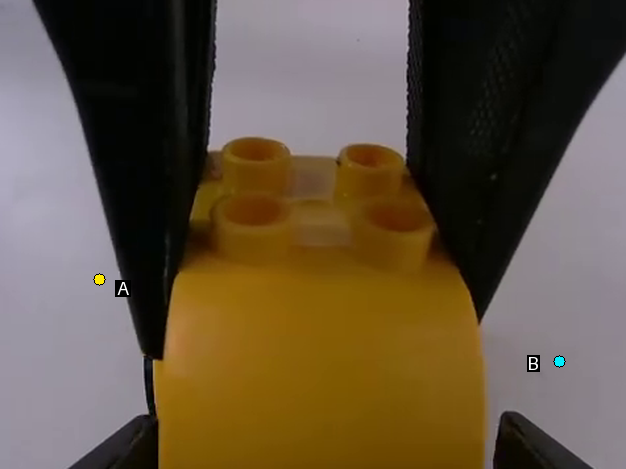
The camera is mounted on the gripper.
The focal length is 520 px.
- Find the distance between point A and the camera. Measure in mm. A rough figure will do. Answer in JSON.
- {"result_mm": 149}
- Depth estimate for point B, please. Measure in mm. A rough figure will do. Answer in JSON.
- {"result_mm": 127}
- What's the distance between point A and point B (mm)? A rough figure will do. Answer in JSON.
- {"result_mm": 127}
